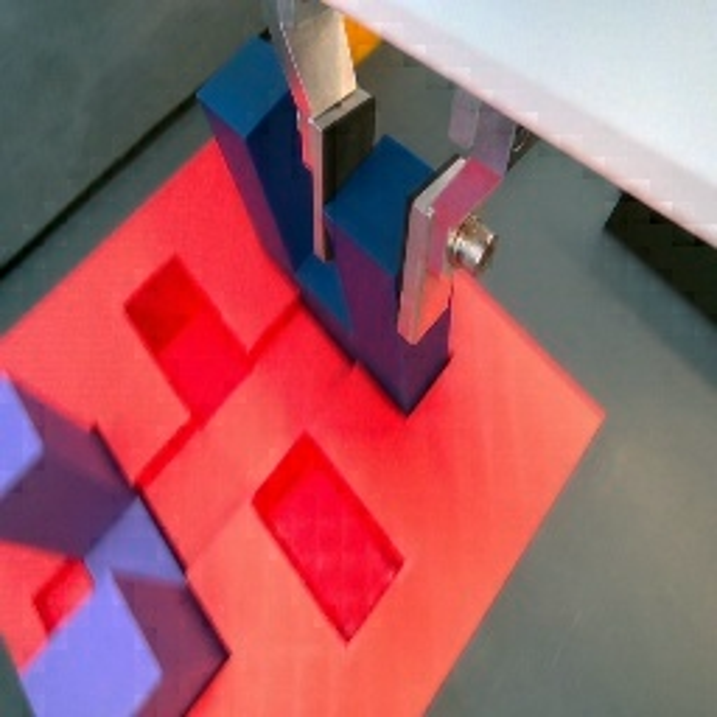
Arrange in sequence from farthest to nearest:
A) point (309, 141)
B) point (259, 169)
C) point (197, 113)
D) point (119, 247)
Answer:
point (197, 113), point (119, 247), point (259, 169), point (309, 141)

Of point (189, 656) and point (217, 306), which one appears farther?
point (217, 306)

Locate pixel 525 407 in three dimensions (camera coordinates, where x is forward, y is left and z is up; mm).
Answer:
(198, -79, -16)

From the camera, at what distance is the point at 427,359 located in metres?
0.185

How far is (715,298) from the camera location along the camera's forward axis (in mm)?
256

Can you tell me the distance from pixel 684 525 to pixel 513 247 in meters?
0.151

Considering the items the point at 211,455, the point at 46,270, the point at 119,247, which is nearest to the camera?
the point at 211,455

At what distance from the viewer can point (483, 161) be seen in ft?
0.349

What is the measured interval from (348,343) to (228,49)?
24.0 cm

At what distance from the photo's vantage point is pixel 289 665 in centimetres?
17.1

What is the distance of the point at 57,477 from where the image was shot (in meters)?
0.155

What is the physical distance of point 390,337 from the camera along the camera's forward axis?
0.530 ft

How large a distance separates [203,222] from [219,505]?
11.4cm

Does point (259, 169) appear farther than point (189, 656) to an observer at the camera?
Yes

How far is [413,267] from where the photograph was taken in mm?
121

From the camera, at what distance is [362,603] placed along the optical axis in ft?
0.712

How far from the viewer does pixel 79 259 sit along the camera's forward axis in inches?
11.75

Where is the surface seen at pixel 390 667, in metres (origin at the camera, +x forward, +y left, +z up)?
(0.169, -0.016, -0.089)

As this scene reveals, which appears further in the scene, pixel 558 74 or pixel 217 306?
pixel 217 306

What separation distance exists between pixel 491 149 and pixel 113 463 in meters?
0.188

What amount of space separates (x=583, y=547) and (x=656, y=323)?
0.388ft

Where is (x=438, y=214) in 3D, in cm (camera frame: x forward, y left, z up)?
(11.1, -2.2, 2.8)

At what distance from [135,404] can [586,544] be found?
0.235 m
